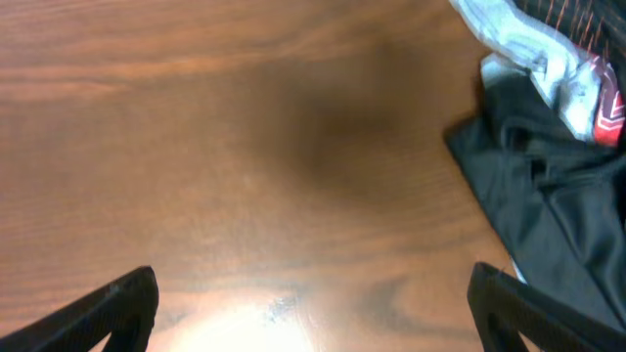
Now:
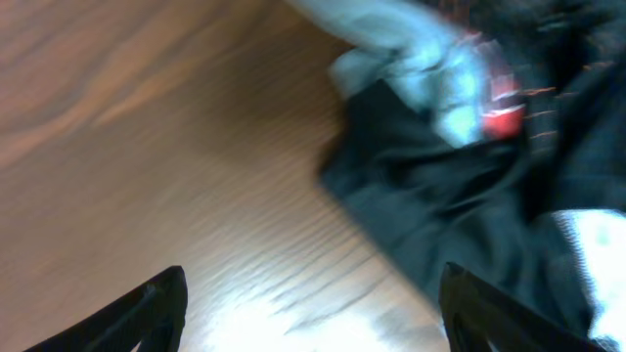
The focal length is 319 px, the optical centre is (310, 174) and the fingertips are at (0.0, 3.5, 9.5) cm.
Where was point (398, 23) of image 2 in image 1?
[539, 42]
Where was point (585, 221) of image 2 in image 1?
out of view
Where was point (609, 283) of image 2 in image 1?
out of view
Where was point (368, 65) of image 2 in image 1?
[507, 68]
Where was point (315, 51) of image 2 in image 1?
[465, 50]
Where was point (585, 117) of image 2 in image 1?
out of view
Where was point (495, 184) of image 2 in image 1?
[598, 171]
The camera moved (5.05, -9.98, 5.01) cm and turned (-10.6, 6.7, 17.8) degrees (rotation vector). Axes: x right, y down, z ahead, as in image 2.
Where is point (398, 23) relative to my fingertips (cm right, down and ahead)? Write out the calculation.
In image 1: (539, 42)
Lens distortion: small
Without the rotation = (539, 42) rotated by (10.6, -6.7, -17.8) degrees = (449, -85)
Parallax in y = -85 - 23 = -108 px
Pixels from centre = -85 - 174 = -259 px
Depth = (focal length × move down - pixels from centre × move ahead) / parallax = (319 × (-9.98) - (-259) × 5.01) / (-108) = (-3183.62 - (-1297.59)) / (-108) = -1886.03 / (-108) = 17.5 cm
Right of the camera = (x - centre x) × depth / focal length = (398 - 310) × 17.5 / 319 = 4.8 cm
Down from the camera = (y - centre y) × depth / focal length = (23 - 174) × 17.5 / 319 = -8.3 cm
Offset = (right, down, depth) - fingertips = (4.8, -8.3, 17.5) - (0.0, 3.5, 9.5) = (4.8, -11.8, 8.0) cm
Would closing now pinch that exact spot? no
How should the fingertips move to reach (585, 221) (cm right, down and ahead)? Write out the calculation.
In image 1: out of view, so can't triangulate
Depth ≈ 17.2 cm
Right of the camera ≈ 15.1 cm
Down from the camera ≈ 2.6 cm
Offset = (right, down, depth) - fingertips = (15.1, 2.6, 17.2) - (0.0, 3.5, 9.5) = (15.1, -0.9, 7.7) cm
Would closing now pinch that exact spot? no
